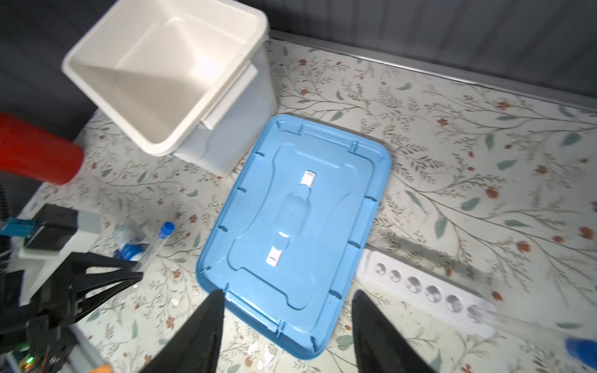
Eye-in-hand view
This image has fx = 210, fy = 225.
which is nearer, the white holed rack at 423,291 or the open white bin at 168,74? white holed rack
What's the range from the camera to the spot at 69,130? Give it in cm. 57.3
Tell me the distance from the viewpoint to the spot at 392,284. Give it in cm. 26.5
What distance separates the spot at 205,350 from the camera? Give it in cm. 7.5
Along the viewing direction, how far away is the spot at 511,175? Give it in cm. 31.2
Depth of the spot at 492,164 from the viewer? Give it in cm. 32.3
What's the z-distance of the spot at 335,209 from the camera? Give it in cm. 35.2
